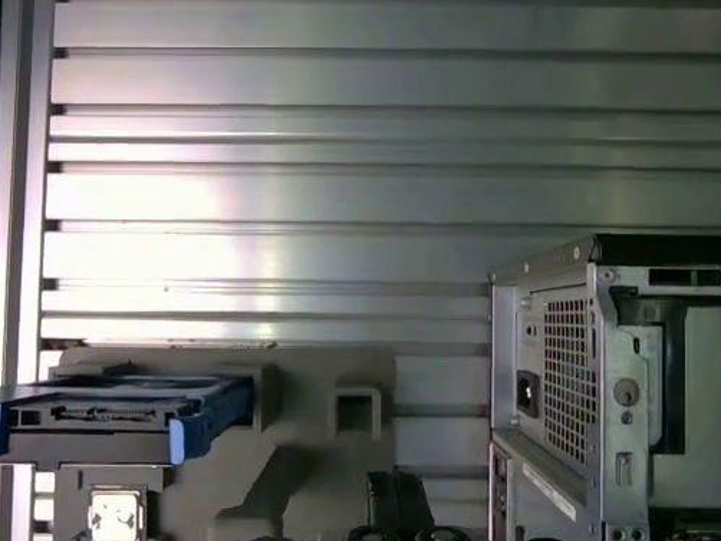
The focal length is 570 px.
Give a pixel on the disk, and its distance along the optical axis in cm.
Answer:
[86,412], 21.6 cm

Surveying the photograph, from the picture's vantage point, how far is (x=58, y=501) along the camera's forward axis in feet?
1.170

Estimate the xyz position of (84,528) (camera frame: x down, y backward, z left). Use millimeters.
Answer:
(163, -350, 174)

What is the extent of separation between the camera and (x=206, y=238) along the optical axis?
37.9 centimetres

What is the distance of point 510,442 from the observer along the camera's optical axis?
321 millimetres

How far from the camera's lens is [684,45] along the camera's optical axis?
38.9cm

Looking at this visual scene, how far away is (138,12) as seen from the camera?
1.284 ft

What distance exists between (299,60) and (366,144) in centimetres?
7.4

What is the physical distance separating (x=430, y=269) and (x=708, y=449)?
199 mm

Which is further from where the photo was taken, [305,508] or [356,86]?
[356,86]

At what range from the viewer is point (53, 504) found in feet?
1.172

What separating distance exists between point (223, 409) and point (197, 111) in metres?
0.217

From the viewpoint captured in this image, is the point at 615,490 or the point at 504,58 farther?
the point at 504,58

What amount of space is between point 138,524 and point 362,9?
36.7 cm

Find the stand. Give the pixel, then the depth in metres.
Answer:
(308, 375), 0.367 metres

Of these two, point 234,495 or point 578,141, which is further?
point 578,141

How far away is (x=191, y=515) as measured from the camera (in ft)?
1.166

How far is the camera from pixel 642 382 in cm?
20.0

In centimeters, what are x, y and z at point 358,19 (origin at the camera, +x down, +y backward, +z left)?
(-17.2, -39.1, 0.1)
